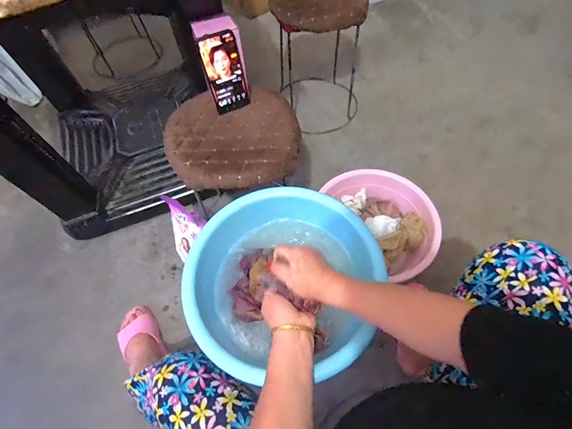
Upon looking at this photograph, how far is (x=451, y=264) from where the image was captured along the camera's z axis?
992mm

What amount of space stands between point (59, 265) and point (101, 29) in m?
1.196

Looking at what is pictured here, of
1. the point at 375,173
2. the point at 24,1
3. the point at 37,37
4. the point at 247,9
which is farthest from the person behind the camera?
the point at 247,9

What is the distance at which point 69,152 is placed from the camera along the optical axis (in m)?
1.141

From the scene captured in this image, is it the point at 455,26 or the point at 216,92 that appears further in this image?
the point at 455,26

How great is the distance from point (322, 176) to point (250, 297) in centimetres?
67.8

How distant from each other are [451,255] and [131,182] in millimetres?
1100

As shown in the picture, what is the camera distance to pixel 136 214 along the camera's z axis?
1084mm

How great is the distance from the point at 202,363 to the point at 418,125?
1239 mm

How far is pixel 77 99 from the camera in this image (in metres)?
1.277

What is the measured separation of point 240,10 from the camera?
5.366 feet

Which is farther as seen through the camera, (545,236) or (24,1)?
(545,236)

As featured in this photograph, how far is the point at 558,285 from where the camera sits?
0.469m

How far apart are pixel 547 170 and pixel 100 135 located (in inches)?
69.85

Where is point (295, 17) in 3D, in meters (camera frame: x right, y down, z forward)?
(0.026, -0.567, 0.903)

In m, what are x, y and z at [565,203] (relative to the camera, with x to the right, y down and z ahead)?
(1.115, -0.043, 1.249)

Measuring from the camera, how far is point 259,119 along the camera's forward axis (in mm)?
704

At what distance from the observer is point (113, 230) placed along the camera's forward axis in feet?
3.535

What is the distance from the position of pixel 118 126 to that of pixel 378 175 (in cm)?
96.7

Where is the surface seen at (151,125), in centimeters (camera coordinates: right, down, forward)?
(-51.4, -33.9, 119.5)

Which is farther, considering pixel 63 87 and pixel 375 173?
pixel 63 87

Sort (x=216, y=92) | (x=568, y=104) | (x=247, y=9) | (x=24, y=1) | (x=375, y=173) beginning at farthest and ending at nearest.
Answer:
(x=247, y=9), (x=568, y=104), (x=375, y=173), (x=216, y=92), (x=24, y=1)

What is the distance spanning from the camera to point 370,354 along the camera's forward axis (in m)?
0.822
